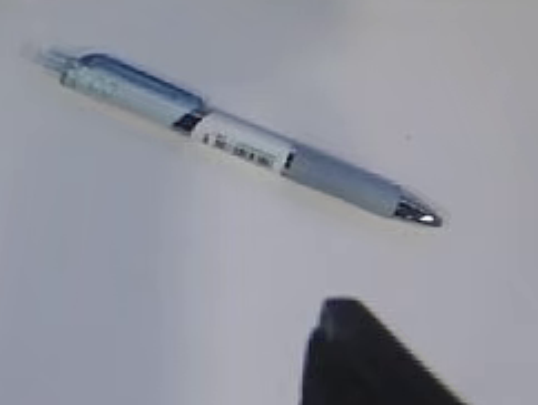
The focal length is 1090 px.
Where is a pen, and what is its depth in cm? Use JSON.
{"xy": [101, 78], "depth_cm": 37.7}
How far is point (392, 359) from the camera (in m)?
0.102
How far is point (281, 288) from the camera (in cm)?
37.2
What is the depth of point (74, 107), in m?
0.384
